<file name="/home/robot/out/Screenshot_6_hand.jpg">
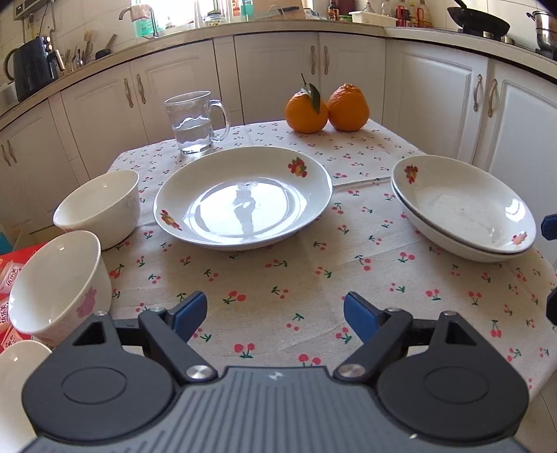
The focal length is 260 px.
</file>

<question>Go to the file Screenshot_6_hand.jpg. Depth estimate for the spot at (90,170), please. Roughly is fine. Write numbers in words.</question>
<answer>One hundred two centimetres</answer>
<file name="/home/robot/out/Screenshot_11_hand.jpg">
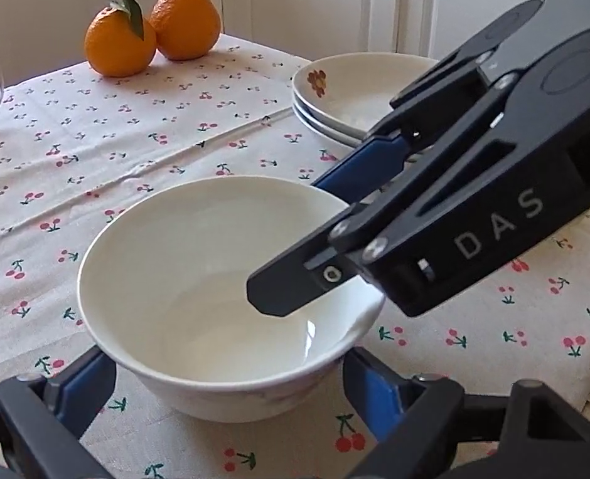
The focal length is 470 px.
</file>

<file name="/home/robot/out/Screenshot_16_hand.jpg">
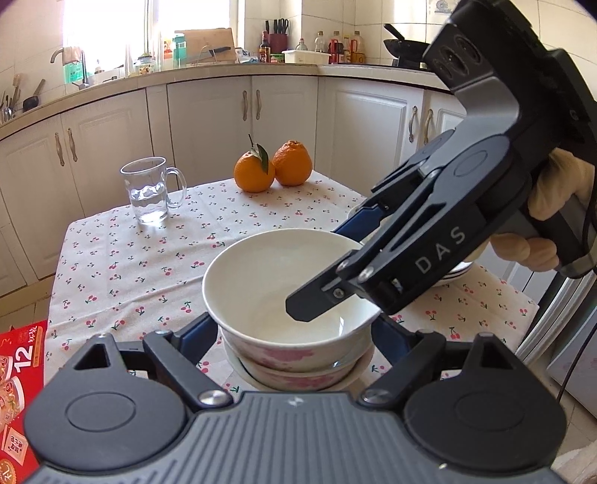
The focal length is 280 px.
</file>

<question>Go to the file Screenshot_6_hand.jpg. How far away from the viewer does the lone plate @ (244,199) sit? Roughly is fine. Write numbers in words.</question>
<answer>Twenty-nine centimetres</answer>
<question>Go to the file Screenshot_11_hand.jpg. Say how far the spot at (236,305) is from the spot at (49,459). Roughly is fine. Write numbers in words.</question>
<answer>Thirteen centimetres</answer>
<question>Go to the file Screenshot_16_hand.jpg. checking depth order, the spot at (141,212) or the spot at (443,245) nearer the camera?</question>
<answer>The spot at (443,245)</answer>
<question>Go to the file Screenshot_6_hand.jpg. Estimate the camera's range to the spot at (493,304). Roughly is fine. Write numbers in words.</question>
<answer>Sixteen centimetres</answer>
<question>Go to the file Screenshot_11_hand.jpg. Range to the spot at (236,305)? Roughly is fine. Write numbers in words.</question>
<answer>Nineteen centimetres</answer>
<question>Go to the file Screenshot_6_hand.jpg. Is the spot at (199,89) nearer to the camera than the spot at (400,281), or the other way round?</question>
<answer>The spot at (400,281)</answer>
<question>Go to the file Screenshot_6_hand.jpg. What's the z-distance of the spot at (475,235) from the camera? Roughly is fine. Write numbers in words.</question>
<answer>Twenty-one centimetres</answer>
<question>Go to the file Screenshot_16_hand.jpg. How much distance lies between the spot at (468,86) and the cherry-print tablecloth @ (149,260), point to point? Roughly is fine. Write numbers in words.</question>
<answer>Thirty-eight centimetres</answer>
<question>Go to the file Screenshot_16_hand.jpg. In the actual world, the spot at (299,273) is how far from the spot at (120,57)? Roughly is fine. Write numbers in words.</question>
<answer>One hundred sixty-five centimetres</answer>
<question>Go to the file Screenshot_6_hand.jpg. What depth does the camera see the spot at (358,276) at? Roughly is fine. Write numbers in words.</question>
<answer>Twenty centimetres</answer>
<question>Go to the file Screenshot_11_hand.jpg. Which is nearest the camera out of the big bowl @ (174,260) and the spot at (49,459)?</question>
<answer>The spot at (49,459)</answer>
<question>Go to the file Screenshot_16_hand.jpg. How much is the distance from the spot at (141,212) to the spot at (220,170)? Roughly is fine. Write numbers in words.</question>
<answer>Eighty-eight centimetres</answer>
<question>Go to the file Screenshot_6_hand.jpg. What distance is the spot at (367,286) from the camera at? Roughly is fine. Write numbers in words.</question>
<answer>Nineteen centimetres</answer>
